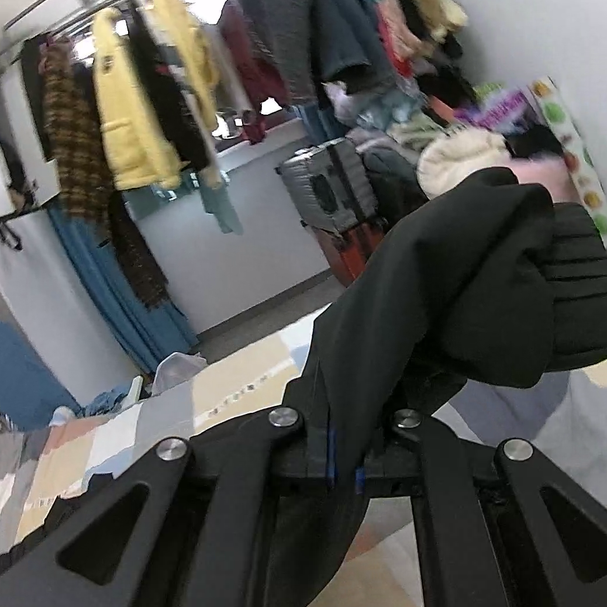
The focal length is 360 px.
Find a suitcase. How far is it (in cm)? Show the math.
Location: (324, 178)
Endpoints: (311, 148), (350, 228)
Apparent size = √((350 − 311)² + (228 − 148)²) = 89 px
True size ≈ 41.8 cm
Depth = focal length × true size ÷ apparent size = 360 × 41.8 ÷ 89 = 169.1 cm
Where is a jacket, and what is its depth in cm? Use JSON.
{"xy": [140, 154], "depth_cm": 94.1}
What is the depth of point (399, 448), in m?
0.08
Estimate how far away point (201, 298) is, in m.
2.11
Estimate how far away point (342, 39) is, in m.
1.09
